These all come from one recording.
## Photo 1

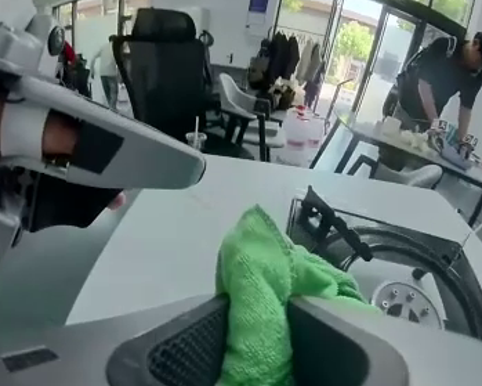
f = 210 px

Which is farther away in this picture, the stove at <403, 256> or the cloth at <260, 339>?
I'd go with the stove.
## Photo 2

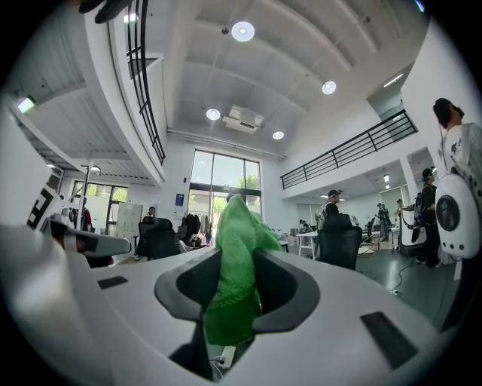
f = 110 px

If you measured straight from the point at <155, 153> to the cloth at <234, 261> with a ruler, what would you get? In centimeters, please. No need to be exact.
Close to 380 cm.
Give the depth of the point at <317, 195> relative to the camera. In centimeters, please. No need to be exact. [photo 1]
18 cm, roughly.
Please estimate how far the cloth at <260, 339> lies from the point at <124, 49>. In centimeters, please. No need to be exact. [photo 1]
Somewhere around 118 cm.
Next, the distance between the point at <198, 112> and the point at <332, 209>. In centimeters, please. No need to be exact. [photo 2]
roughly 577 cm
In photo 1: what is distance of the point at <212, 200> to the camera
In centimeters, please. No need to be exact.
About 32 cm from the camera.
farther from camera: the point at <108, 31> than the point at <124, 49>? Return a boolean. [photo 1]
True
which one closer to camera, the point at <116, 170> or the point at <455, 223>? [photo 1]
The point at <116, 170> is closest.
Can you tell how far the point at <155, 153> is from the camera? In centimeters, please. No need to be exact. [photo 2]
Around 274 cm.
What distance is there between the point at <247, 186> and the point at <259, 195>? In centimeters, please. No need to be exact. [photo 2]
I'd say 77 cm.
